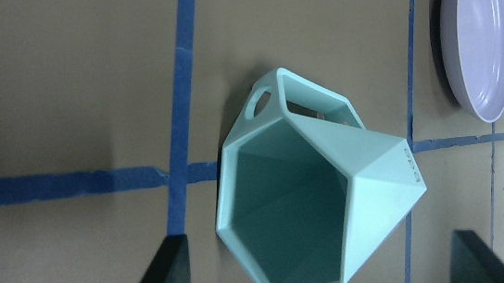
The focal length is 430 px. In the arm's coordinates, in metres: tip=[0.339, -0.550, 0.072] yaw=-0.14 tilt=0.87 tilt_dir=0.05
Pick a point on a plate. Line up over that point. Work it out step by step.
Plate: pixel (478, 28)
Going straight down, the gripper lands at: (195, 211)
Error right in the picture ≈ 0.399 m
Error up in the picture ≈ 0.134 m
Picture right, in the arm's axes = (cos(yaw), sin(yaw)) = (cos(-0.14), sin(-0.14)) = (0.990, -0.140)
Picture up, in the arm's axes = (-sin(yaw), cos(yaw)) = (0.140, 0.990)
Move = error right * picture right + error up * picture up = 0.399 * (0.990, -0.140) + 0.134 * (0.140, 0.990) = (0.414, 0.077) m
New position = tip + move = (0.339, -0.550) + (0.414, 0.077) = (0.753, -0.473) m
Length of the move = sqrt(0.414^2 + 0.077^2) = 0.421 m
Already lined up (within 0.02 m)? 0.421 >= 0.02, so no
